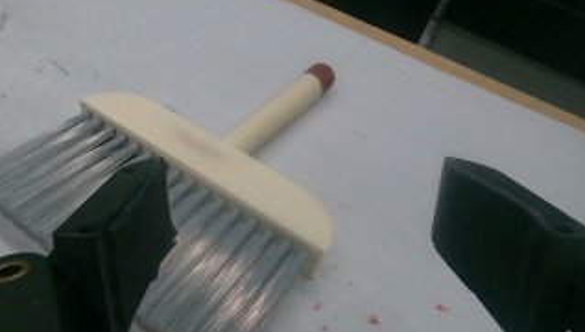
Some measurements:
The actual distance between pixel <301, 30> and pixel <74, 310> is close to 39.8 cm.
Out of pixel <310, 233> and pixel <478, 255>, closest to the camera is pixel <478, 255>.
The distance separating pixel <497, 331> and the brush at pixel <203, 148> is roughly 17.6 cm.
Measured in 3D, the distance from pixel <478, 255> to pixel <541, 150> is 32.0 cm.
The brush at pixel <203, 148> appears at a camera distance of 21.5 cm.
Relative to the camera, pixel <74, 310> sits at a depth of 6.5 cm.
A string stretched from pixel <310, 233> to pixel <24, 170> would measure 14.5 cm.
